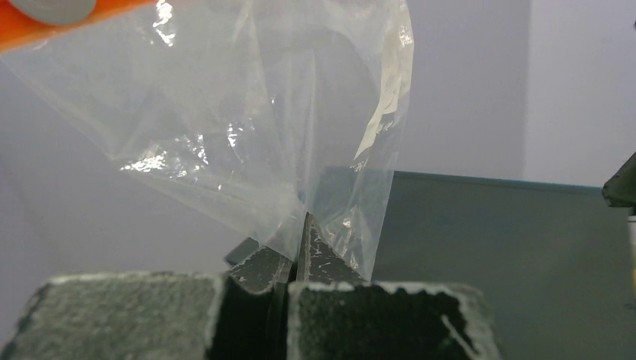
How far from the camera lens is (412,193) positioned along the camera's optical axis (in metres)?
0.499

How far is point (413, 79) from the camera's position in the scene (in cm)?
78.1

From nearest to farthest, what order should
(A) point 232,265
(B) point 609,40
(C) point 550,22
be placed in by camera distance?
(A) point 232,265 < (B) point 609,40 < (C) point 550,22

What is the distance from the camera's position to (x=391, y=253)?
394 millimetres

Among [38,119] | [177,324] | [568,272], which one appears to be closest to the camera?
[177,324]

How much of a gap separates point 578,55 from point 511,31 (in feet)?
0.545

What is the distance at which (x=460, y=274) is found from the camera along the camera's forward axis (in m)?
0.340

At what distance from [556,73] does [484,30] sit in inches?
8.52

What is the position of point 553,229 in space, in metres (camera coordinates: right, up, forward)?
(0.265, -0.054, 0.359)

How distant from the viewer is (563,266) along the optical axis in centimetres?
31.5

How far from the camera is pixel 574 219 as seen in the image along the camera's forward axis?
1.200 ft

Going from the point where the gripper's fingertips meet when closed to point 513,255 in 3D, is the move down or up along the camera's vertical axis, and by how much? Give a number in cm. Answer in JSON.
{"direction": "down", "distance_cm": 6.1}

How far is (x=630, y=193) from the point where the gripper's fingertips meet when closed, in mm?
195

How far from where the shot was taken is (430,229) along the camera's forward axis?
1.366 ft

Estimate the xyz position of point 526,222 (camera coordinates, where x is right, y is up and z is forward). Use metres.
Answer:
(0.248, -0.048, 0.381)

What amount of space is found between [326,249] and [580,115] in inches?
37.98

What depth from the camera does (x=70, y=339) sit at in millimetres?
30

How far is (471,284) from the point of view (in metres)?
0.325

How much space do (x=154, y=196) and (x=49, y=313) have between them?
69.8cm

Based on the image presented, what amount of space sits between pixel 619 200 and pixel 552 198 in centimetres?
24.5

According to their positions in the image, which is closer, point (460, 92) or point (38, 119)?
point (38, 119)

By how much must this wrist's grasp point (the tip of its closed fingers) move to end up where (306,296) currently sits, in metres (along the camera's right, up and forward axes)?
(0.005, 0.005, -0.115)

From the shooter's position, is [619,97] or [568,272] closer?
[568,272]

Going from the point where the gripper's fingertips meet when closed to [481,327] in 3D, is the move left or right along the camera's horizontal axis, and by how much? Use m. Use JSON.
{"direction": "right", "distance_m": 0.022}

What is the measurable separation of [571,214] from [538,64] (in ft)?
2.166

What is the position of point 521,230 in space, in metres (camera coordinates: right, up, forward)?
(0.237, -0.056, 0.372)

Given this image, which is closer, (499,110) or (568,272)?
(568,272)
